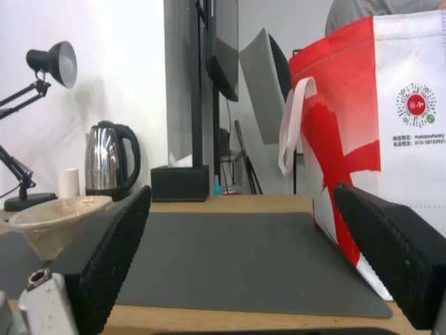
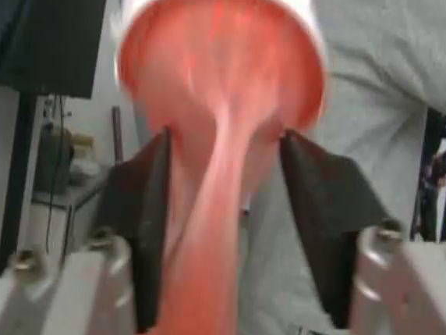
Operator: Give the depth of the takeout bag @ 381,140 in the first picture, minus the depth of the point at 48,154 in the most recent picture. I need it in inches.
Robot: -49.9 in
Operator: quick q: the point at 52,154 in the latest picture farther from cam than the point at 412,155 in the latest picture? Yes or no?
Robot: yes
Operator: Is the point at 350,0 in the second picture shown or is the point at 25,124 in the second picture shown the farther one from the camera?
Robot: the point at 25,124 in the second picture shown
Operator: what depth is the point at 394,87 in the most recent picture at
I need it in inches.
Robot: about 26.7 in
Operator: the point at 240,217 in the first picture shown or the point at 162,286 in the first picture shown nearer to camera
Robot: the point at 162,286 in the first picture shown
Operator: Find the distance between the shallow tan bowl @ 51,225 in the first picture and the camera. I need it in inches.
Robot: about 14.3 in
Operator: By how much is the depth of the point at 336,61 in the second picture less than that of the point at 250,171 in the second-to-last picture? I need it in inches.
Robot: 91.6 in
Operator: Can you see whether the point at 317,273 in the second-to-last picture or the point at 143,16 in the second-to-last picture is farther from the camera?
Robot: the point at 143,16 in the second-to-last picture
